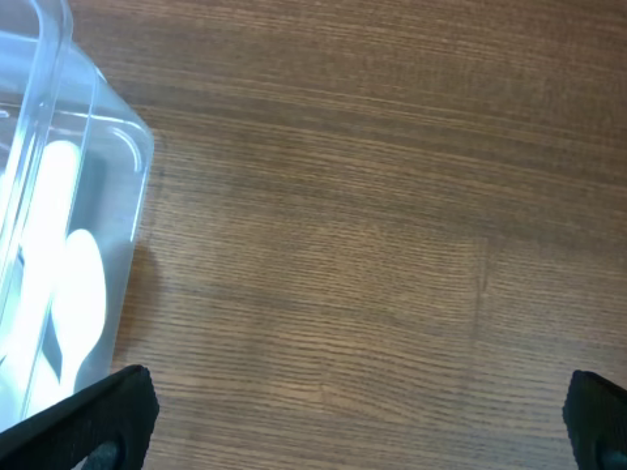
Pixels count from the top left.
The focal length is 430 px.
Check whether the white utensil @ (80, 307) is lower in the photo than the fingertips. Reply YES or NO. NO
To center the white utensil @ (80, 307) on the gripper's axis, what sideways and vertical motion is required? 13.2 centimeters to the left, 4.3 centimeters down
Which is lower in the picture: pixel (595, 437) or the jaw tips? pixel (595, 437)
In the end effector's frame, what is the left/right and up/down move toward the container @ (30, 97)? 10.3 centimeters to the left, 5.6 centimeters up
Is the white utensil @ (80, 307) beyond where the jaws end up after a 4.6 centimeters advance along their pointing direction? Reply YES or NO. YES
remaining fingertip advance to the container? 6.4 centimeters
